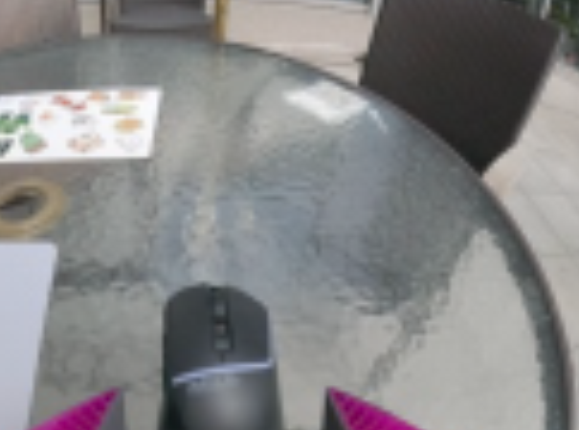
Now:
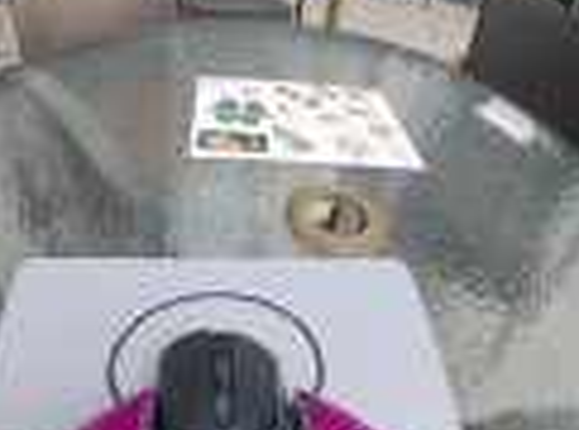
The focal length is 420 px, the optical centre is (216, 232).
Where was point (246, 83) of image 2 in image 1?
[32, 96]
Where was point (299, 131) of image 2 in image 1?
[43, 134]
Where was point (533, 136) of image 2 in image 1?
[354, 116]
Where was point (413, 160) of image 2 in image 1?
[143, 150]
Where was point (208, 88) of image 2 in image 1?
out of view
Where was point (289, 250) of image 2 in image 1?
out of view
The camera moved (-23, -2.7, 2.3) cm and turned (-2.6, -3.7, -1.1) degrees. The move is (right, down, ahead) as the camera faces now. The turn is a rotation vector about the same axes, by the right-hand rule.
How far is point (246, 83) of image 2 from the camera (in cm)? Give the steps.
Match in image 1: (32, 96)
Lens distortion: too large to triangulate
Depth by eye: about 45.3 cm
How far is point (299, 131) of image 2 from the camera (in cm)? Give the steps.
Match in image 1: (43, 134)
Lens distortion: too large to triangulate
Depth by eye: about 38.5 cm
